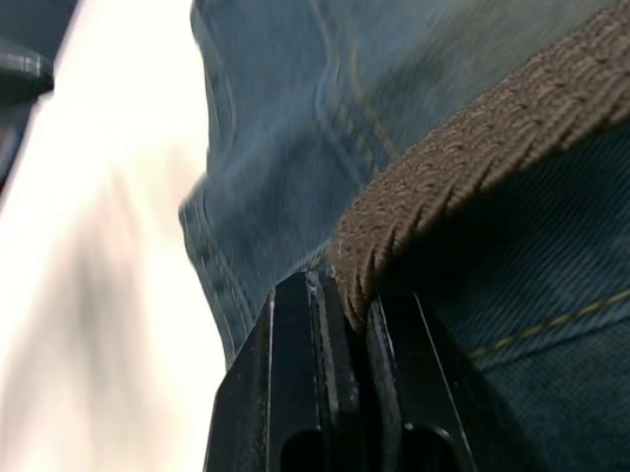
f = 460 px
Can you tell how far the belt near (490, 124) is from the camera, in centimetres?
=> The camera is 7.5 centimetres from the belt near (490, 124).
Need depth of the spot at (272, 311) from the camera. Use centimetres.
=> Depth: 6.9 centimetres.
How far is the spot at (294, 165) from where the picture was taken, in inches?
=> Maybe 5.4 inches.
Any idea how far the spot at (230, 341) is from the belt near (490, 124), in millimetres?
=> It's about 104 millimetres.
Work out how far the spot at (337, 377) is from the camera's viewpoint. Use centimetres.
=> Estimated at 6.1 centimetres.
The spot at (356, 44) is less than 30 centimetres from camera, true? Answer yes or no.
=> Yes.
